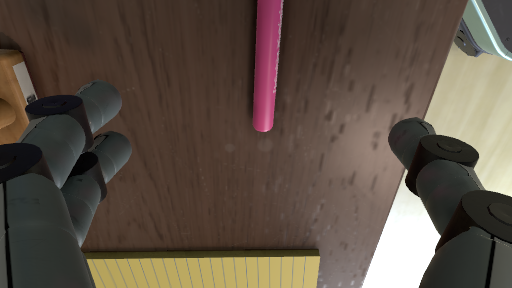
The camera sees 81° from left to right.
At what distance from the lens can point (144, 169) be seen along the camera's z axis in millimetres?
208

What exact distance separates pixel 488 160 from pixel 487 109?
0.770 ft

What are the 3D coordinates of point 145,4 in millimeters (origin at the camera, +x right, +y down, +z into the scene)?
(-57, -72, 154)

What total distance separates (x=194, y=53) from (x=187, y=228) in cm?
13.9

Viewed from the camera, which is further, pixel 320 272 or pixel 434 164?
pixel 320 272

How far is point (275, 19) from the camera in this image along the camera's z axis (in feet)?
0.478

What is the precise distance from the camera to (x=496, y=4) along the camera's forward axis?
25.65 inches

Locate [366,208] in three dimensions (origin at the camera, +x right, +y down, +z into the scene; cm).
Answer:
(8.3, 4.9, 22.6)

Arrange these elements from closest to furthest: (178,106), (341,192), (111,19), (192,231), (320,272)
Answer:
(111,19), (178,106), (341,192), (192,231), (320,272)

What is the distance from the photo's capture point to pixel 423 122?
0.397 ft

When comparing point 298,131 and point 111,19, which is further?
point 298,131

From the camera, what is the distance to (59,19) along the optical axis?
158 millimetres

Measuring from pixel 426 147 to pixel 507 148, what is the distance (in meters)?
1.366

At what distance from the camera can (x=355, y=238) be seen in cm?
24.3

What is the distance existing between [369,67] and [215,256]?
0.183 metres

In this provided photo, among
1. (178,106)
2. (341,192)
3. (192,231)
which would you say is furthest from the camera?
(192,231)

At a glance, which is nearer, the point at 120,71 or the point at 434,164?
the point at 434,164

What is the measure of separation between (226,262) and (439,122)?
3.587 ft

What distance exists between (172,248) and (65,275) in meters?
0.218

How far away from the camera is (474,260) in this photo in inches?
2.46

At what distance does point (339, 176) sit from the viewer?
8.28 inches

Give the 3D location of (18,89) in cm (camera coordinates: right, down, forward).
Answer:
(-12.8, -2.9, 16.2)

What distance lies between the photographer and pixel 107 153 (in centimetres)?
11.9
